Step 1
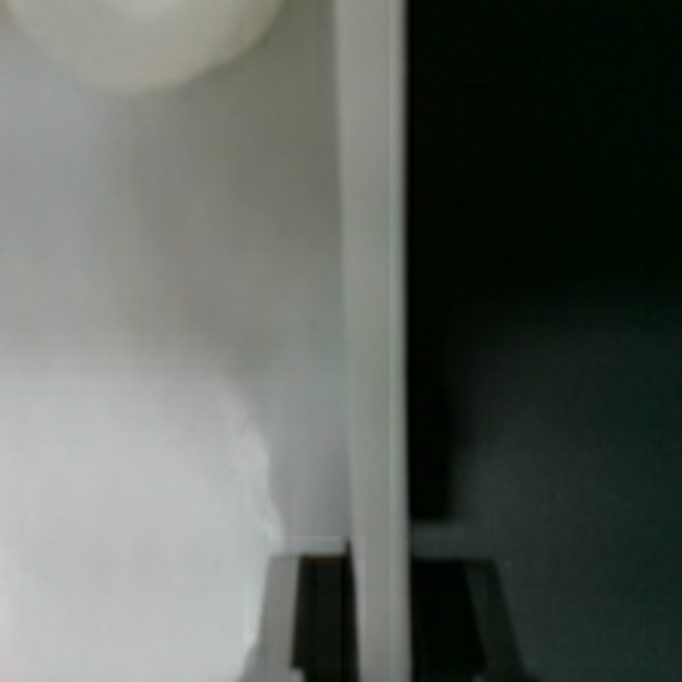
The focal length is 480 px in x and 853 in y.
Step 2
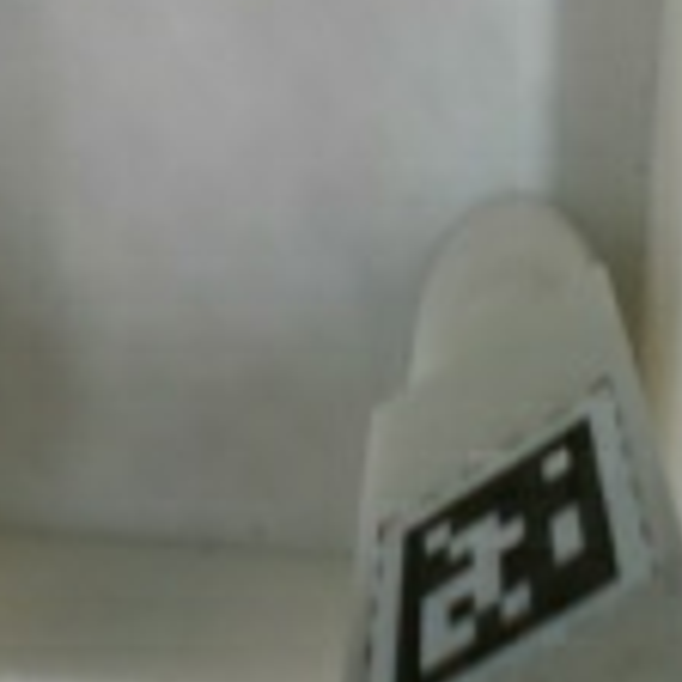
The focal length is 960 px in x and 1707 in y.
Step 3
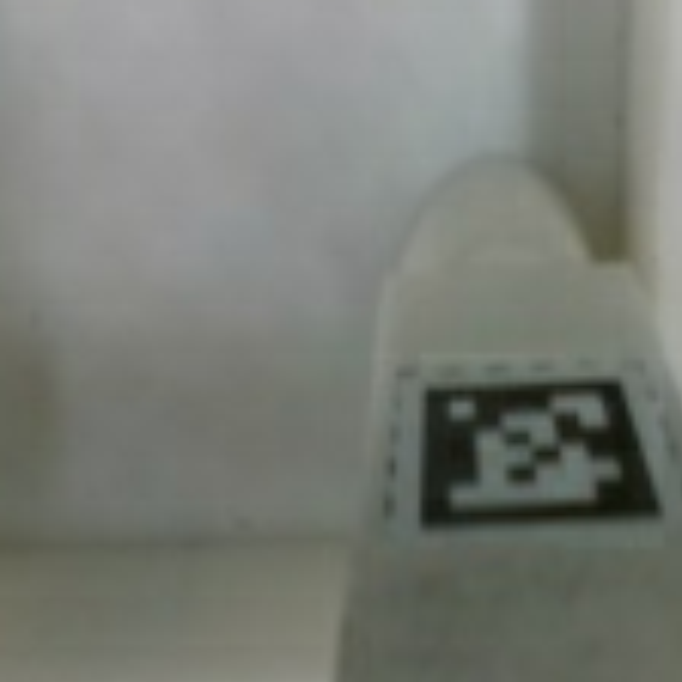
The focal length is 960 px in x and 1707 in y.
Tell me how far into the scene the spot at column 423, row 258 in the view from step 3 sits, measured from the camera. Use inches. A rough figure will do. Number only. 6
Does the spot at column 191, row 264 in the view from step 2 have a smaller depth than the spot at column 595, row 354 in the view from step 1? Nope
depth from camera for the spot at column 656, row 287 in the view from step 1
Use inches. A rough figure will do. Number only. 3
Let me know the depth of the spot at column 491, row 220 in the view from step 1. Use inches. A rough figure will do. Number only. 3
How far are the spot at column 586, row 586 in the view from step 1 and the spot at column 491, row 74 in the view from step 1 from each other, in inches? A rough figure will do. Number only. 2
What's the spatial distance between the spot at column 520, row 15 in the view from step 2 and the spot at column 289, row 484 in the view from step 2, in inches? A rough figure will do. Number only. 2
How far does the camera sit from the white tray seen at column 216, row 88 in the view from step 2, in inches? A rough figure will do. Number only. 6
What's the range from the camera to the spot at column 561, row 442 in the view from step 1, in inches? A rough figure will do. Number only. 3
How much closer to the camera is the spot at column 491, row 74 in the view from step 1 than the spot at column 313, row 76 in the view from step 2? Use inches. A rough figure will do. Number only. 3
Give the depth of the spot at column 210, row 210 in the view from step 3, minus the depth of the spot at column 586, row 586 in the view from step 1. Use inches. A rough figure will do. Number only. 2
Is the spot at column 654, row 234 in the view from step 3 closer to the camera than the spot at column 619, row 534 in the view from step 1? Nope
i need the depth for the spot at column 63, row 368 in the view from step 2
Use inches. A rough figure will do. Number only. 6
